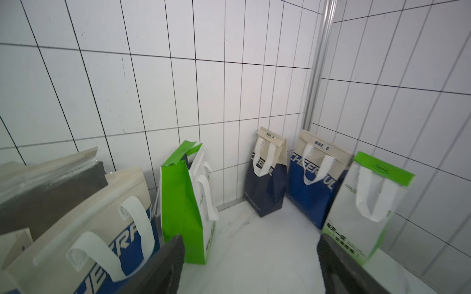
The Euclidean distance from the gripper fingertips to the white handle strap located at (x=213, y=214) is 30.6cm.
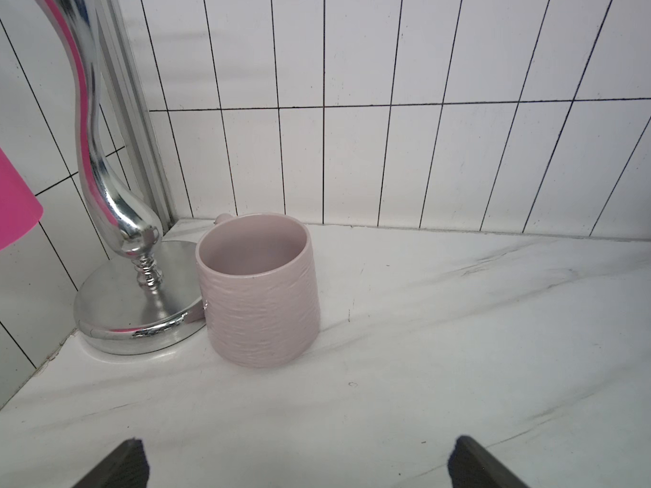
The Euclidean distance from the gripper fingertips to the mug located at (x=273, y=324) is 13.9cm.
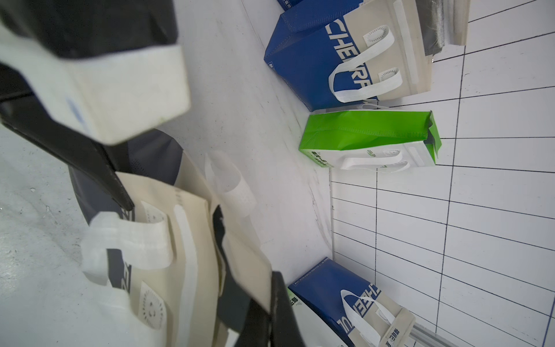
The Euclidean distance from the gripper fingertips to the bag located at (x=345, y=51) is 36.5cm.
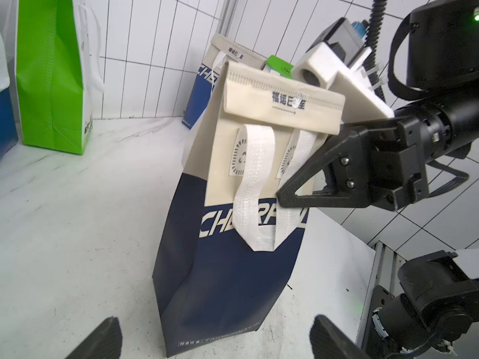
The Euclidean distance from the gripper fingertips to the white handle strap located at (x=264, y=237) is 12.0cm.
